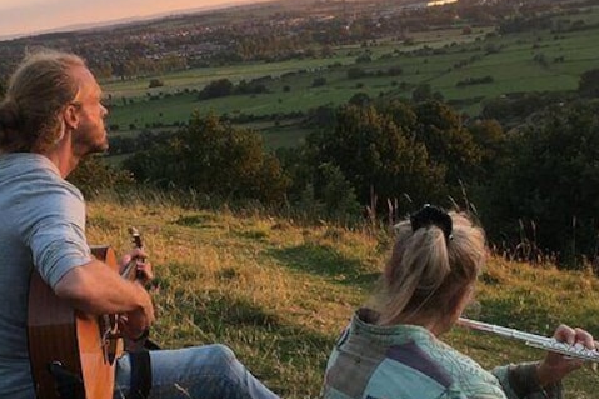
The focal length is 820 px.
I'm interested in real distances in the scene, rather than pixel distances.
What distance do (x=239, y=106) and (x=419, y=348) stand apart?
65.3 metres

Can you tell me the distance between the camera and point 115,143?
52.2 metres

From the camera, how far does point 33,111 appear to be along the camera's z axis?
3.33m

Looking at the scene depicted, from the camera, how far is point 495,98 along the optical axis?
64.4 metres

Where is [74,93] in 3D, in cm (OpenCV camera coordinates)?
(-95, -45, 341)

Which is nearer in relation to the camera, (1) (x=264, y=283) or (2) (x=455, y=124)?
(1) (x=264, y=283)

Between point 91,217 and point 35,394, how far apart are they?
886 centimetres

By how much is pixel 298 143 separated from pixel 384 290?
52.9 m

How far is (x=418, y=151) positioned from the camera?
43.7 meters

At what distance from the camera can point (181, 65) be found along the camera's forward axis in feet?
254

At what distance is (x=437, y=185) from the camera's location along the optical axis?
43913 mm

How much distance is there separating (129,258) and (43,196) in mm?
818

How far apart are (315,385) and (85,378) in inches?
80.1

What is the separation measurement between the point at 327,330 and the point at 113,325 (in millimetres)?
3202

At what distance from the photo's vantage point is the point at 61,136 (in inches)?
134

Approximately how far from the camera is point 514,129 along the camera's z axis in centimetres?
5458

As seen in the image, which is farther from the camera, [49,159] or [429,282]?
[49,159]

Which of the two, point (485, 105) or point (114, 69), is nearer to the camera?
point (114, 69)

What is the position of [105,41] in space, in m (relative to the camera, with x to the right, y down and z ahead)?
(-12.75, -10.36, 53.21)

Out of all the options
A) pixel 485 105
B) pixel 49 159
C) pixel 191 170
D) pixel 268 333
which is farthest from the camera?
pixel 485 105

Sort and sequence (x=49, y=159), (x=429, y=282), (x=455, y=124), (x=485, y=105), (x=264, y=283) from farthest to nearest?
(x=485, y=105) → (x=455, y=124) → (x=264, y=283) → (x=49, y=159) → (x=429, y=282)

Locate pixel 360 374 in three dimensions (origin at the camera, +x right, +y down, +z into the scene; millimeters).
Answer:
(166, 476, 2250)

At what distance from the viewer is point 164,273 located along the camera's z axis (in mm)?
7670
